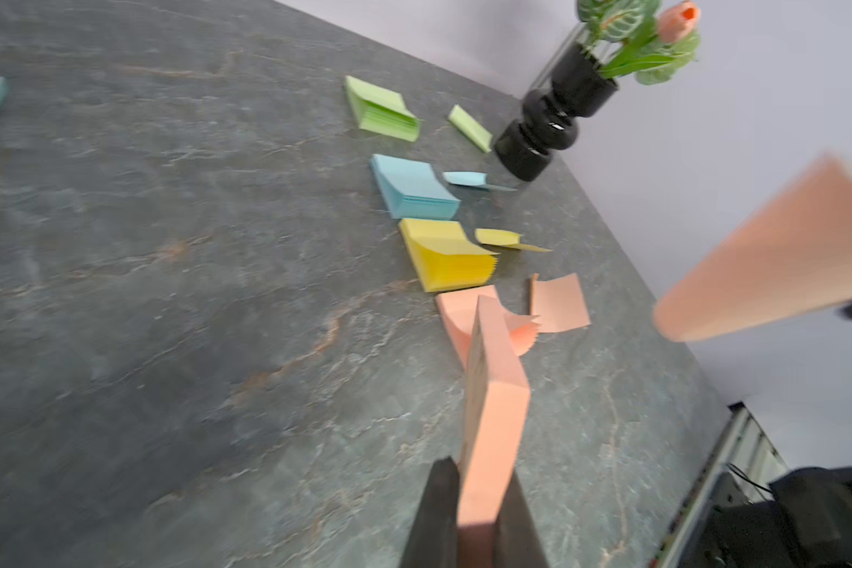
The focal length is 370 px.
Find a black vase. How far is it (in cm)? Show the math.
Pixel: (542, 133)
Endpoints: (528, 94), (577, 135)
Size in the image = sqrt((577 - 528)**2 + (135 - 94)**2) = 64 px
Physical size ~ 9.5 cm
Depth = focal length * physical size / size in the image = 370 * 9.5 / 64 = 54.9 cm
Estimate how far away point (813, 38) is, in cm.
54.1
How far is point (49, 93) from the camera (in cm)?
24.9
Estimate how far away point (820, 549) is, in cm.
30.5
